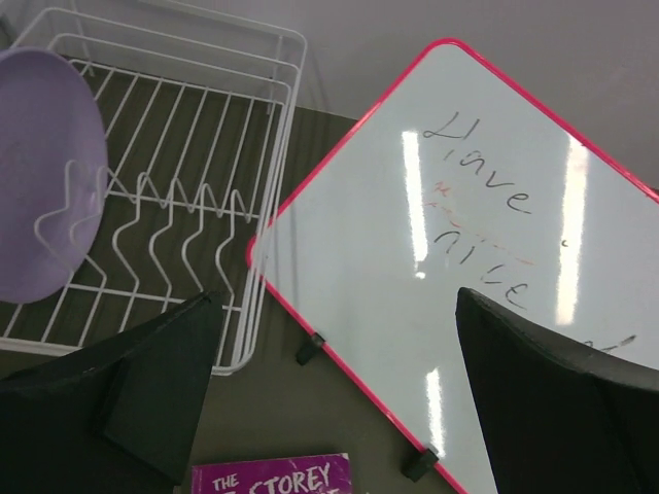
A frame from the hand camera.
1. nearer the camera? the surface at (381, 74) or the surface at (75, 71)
the surface at (75, 71)
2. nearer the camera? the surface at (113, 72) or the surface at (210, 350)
the surface at (210, 350)
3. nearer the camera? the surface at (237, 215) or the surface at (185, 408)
the surface at (185, 408)
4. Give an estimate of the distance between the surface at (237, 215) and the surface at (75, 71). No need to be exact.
20 cm
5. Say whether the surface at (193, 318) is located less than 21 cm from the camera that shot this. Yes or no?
yes
